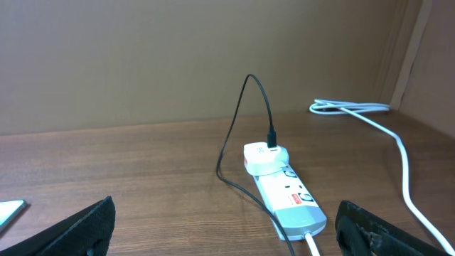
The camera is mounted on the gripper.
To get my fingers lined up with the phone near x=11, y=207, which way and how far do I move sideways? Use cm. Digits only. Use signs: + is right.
-33.3
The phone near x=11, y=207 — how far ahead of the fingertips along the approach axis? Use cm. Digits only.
19.7
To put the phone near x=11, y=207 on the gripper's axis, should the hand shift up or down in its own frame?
down
